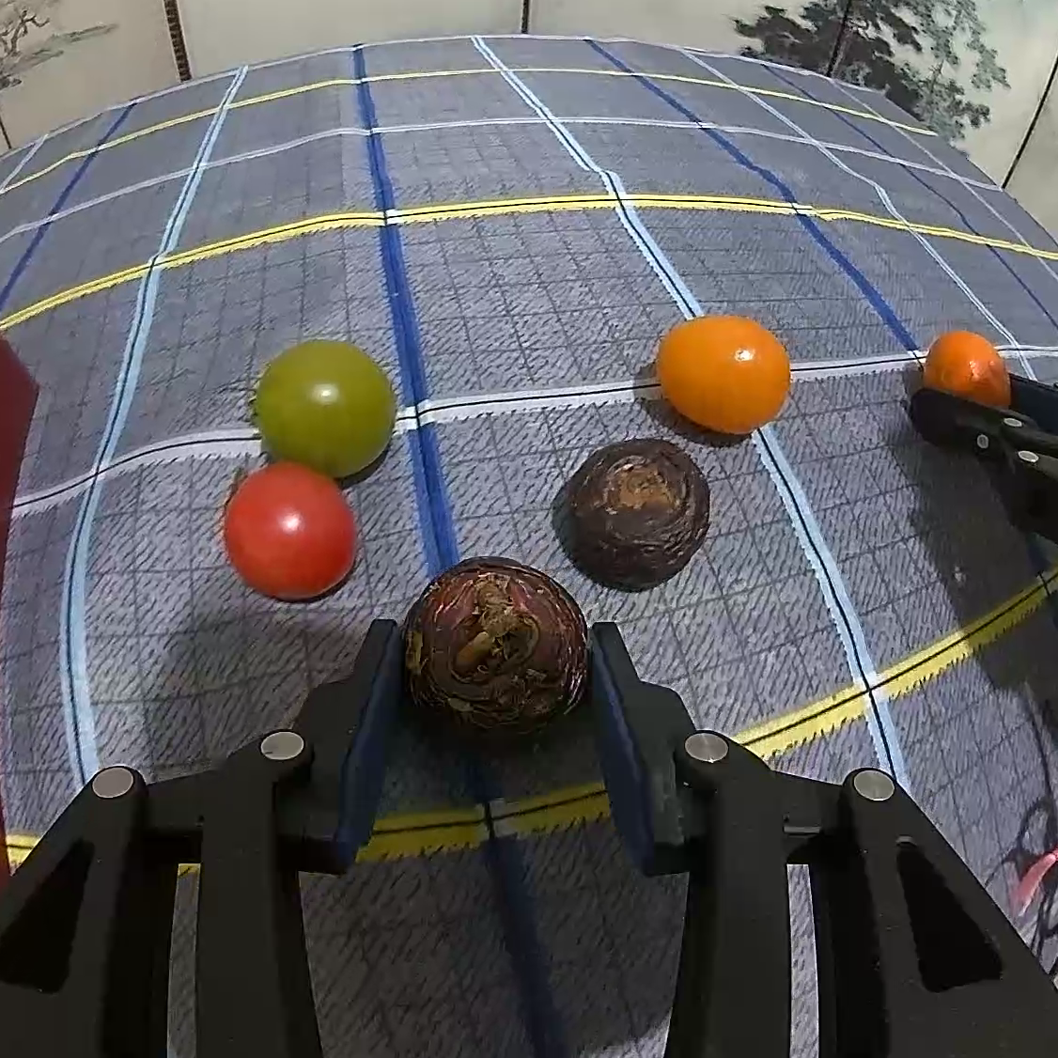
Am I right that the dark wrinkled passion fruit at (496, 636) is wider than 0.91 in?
Yep.
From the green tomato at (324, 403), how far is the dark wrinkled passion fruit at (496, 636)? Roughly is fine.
~3 in.
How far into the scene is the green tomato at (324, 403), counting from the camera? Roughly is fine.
~5 in.
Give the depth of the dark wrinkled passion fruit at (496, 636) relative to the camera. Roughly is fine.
~4 in.
